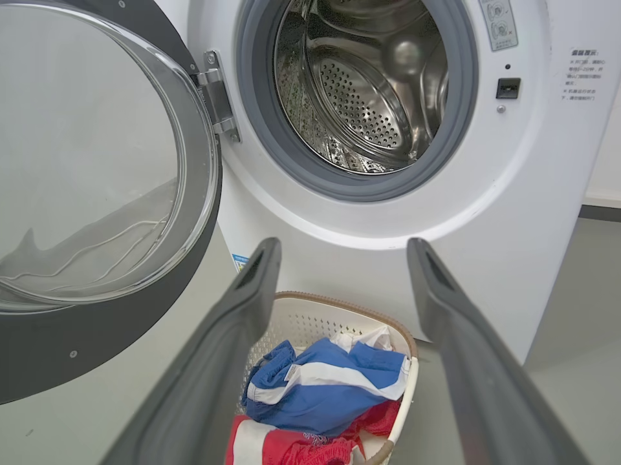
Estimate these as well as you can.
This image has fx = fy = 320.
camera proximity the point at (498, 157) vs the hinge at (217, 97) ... The point at (498, 157).
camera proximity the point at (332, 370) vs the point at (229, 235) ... The point at (332, 370).
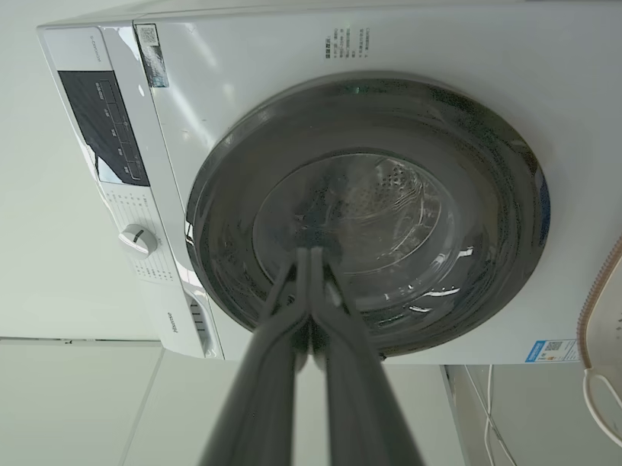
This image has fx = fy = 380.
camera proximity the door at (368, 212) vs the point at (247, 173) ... The point at (247, 173).
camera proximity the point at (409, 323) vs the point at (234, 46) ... The point at (234, 46).
